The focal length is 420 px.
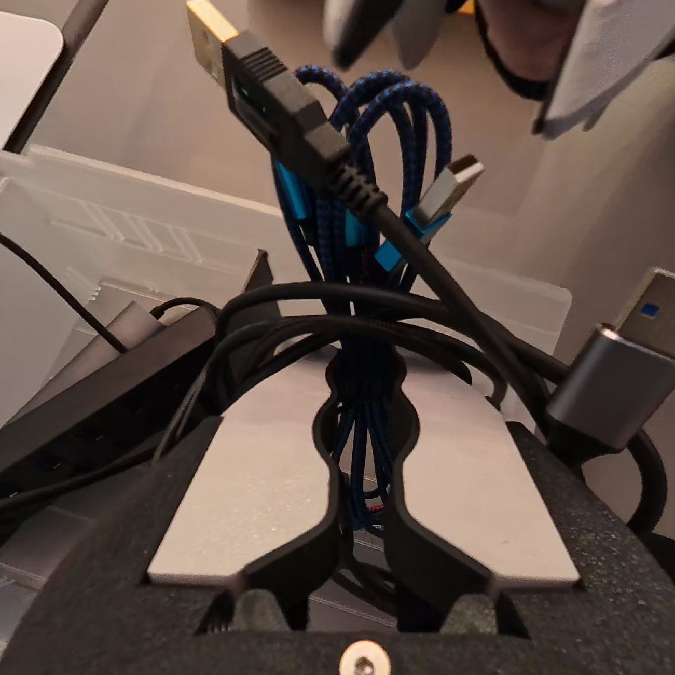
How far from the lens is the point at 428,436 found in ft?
0.28

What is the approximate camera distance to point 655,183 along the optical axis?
29.9 cm

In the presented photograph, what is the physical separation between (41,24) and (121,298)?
0.26 metres

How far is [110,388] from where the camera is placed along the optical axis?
0.21 m

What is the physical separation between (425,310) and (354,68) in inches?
13.06

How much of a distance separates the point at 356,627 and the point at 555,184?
1.044 feet

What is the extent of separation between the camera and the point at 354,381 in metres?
0.12

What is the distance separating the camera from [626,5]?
0.272 feet

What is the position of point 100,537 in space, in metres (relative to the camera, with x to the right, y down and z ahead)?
(-0.038, 0.033, 0.068)

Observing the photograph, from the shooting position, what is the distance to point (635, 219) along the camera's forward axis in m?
0.29

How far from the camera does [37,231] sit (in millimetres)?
248

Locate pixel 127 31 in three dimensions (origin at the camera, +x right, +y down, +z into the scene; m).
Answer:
(-0.168, -0.244, 0.384)

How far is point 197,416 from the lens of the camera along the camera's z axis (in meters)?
0.19

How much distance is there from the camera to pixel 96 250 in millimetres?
267

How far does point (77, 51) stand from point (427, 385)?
1.418 ft

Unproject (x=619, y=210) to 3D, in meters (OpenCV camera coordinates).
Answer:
(0.203, -0.088, 0.292)
